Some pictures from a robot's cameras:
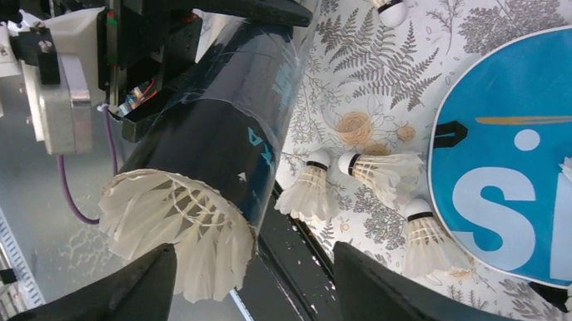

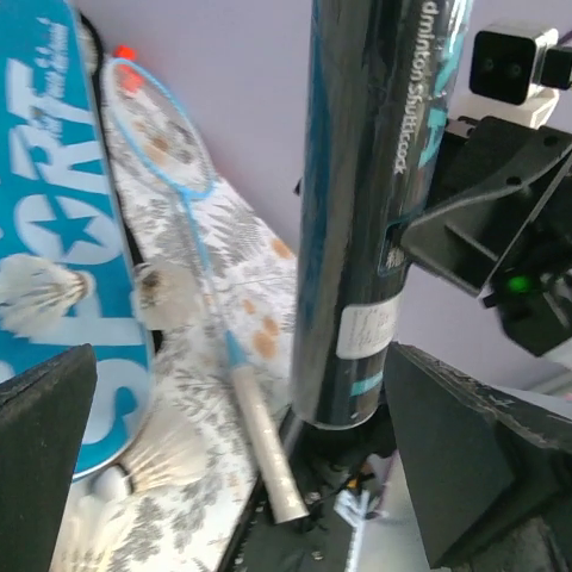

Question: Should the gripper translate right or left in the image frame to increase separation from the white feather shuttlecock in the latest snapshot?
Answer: right

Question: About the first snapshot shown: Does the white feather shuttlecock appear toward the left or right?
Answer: right

